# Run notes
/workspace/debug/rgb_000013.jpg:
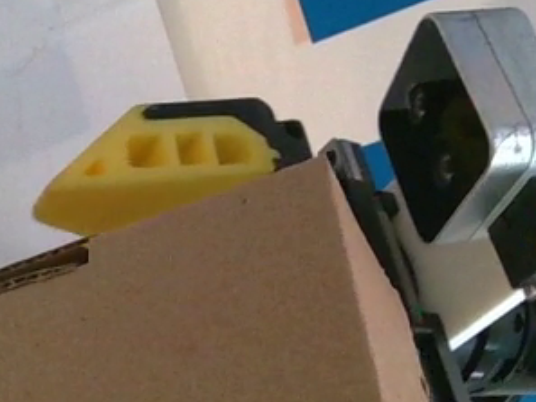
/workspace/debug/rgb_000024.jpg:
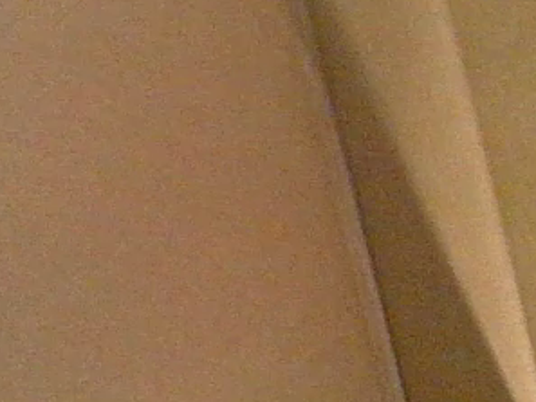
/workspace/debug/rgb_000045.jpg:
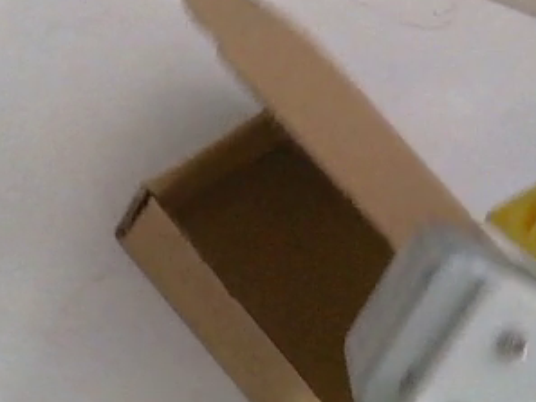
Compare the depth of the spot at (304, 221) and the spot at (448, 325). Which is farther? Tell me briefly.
The spot at (304, 221), it's more distant.
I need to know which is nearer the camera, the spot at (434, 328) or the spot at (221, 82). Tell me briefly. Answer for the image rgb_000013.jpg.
The spot at (434, 328) sits closer.
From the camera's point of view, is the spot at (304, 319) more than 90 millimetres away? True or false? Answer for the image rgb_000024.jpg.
True.
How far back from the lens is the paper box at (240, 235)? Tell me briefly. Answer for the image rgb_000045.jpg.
About 398 millimetres from the camera.
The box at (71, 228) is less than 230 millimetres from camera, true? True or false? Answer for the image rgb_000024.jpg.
True.
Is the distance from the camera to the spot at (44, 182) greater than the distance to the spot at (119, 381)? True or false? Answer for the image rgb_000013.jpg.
True.
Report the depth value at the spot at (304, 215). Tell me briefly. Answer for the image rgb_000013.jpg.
131 millimetres.
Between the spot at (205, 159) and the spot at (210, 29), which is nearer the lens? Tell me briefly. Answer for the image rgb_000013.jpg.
Pretty sure it's the spot at (205, 159).
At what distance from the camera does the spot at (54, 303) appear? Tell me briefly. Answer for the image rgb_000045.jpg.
I'd say 331 millimetres.
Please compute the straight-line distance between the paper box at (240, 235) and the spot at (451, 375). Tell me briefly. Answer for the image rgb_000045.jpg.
About 261 millimetres.
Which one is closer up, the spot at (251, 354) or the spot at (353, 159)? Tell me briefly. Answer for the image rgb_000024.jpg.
The nearer one is the spot at (251, 354).
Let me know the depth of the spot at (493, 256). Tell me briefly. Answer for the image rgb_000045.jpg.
It's roughly 148 millimetres from the lens.
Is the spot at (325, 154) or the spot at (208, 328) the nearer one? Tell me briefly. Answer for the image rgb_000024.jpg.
The spot at (208, 328) sits closer.
